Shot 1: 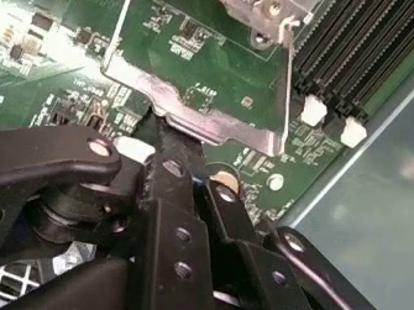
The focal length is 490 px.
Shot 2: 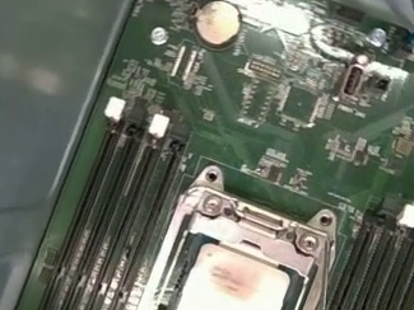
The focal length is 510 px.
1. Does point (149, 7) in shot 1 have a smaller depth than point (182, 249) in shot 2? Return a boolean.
true
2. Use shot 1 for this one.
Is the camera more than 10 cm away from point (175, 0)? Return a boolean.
true
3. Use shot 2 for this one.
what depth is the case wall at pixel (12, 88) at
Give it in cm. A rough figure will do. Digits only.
15
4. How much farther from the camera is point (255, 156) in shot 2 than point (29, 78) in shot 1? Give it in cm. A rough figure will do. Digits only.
4
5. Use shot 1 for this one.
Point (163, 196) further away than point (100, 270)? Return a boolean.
true
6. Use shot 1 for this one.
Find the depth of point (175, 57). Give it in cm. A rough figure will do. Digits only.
19
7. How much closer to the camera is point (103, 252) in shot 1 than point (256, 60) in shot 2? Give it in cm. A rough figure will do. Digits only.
13
